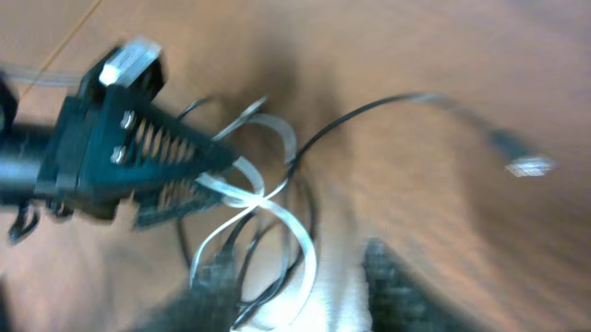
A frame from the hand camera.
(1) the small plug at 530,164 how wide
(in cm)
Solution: About 2.5 centimeters.
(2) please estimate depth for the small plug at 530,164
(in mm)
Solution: About 219 millimeters.
